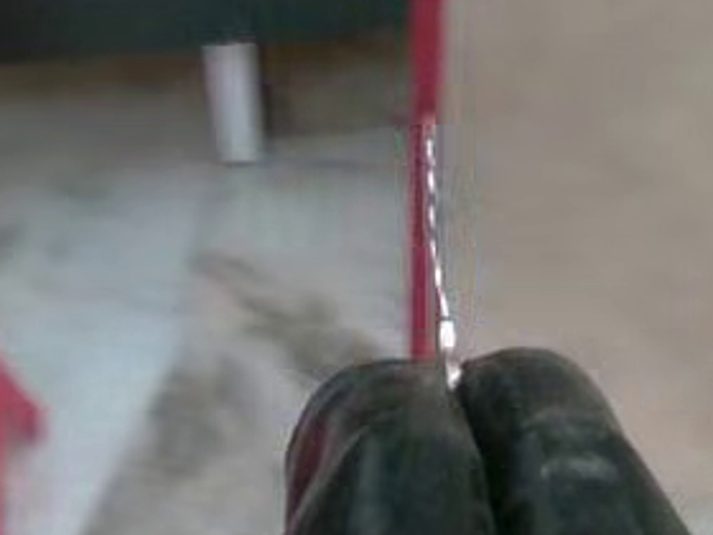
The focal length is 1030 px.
- Of the two, the surface at (645,151) and the surface at (350,391), which one is farther back?
= surface at (645,151)
- Of the two, the surface at (385,396) and the surface at (688,108), which one is farther back?
= surface at (688,108)
- Of the two, the surface at (525,454) and the surface at (131,408), which one is farther back?
= surface at (131,408)
- Could you check if the surface at (508,57) is closer to the camera than 10 inches?
= yes
